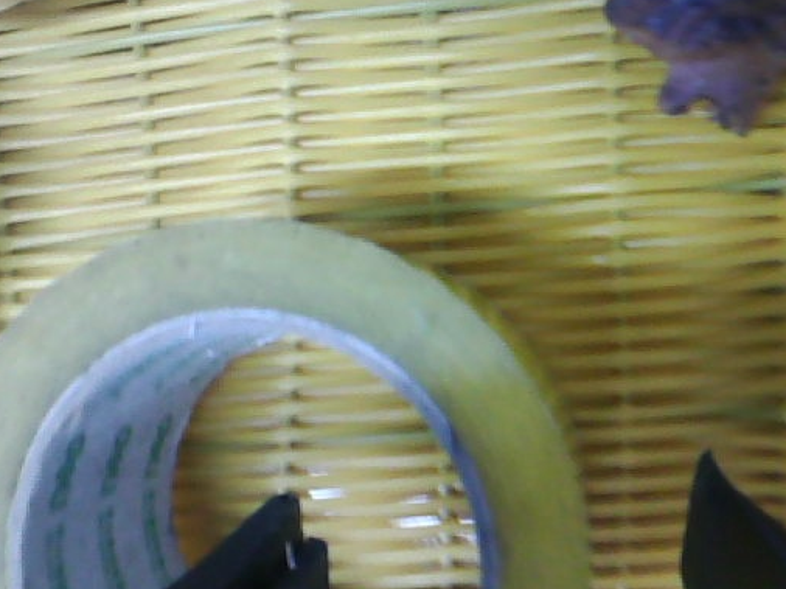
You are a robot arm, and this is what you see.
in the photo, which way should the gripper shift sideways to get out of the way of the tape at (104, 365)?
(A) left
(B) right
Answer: B
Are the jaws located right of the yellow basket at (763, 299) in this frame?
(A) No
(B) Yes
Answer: A
